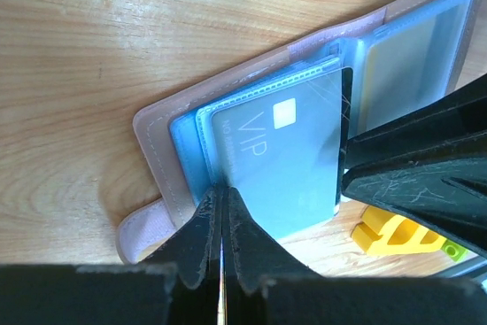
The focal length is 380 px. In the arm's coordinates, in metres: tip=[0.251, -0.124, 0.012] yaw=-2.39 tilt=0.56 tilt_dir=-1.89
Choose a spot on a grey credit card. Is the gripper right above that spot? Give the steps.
Grey credit card: at (277, 132)
Spot straight below the gripper: (212, 181)
Error right in the image ≈ 0.021 m
Error up in the image ≈ 0.024 m
Image right, in the arm's axes = (cos(yaw), sin(yaw)) = (cos(-2.39), sin(-2.39)) = (-0.731, -0.683)
Image up, in the arm's axes = (-sin(yaw), cos(yaw)) = (0.683, -0.731)
Move = error right × image right + error up × image up = 0.021 × (-0.731, -0.683) + 0.024 × (0.683, -0.731) = (0.001, -0.032) m
Goal = tip + move = (0.251, -0.124) + (0.001, -0.032) = (0.252, -0.156) m
Distance to move = √(0.001² + (-0.032)²) = 0.032 m
Lined up (within 0.02 m)? 0.032 ≥ 0.02, so no
